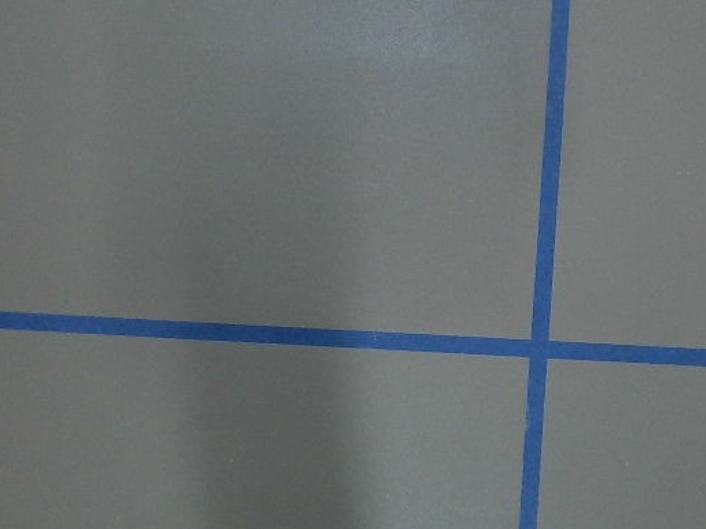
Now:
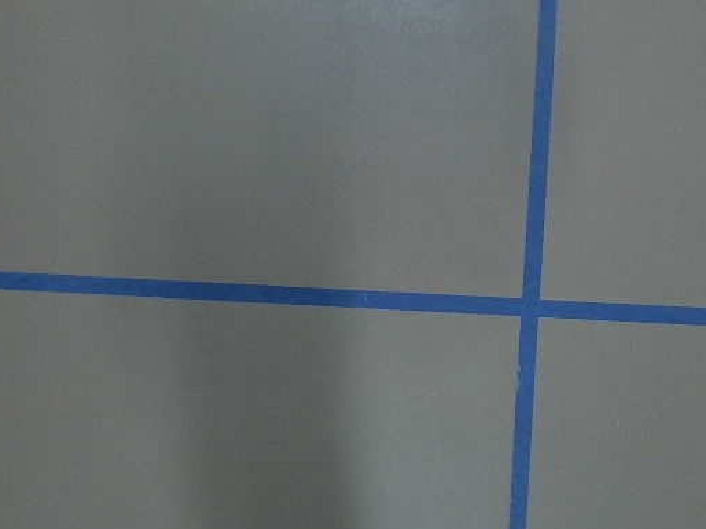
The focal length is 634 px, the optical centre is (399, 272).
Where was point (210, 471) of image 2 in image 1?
[221, 511]
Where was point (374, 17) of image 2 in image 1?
[384, 59]
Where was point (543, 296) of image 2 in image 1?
[552, 337]
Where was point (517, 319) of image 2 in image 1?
[525, 360]
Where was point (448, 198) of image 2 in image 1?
[457, 240]
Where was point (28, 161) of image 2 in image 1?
[40, 203]
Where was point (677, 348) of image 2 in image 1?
[686, 390]
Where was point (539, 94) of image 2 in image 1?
[548, 136]
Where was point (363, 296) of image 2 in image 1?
[372, 337]
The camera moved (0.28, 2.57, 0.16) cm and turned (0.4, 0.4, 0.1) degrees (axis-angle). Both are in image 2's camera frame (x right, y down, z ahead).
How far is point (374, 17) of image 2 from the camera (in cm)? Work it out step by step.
Match in image 1: (384, 59)
Lens distortion: small
Without the rotation = (384, 59) rotated by (-0.4, -0.4, -0.1) degrees = (379, 64)
Disparity in y = 64 - 17 = 47 px
Pixels from centre = 64 - 272 = -208 px
Depth = (focal length · move down - pixels from centre · move ahead) / disparity = (634 · 2.57 - (-208) · 0.16) / 47 = (1629.38 - (-33.28)) / 47 = 1662.66 / 47 = 35.4 cm
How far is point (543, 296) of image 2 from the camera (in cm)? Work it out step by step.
Match in image 1: (552, 337)
Lens distortion: small
Without the rotation = (552, 337) rotated by (-0.4, -0.4, -0.1) degrees = (548, 341)
Disparity in y = 341 - 296 = 45 px
Pixels from centre = 341 - 272 = 69 px
Depth = (focal length · move down - pixels from centre · move ahead) / disparity = (634 · 2.57 - 69 · 0.16) / 45 = (1629.38 - 11.04) / 45 = 1618.34 / 45 = 36.0 cm
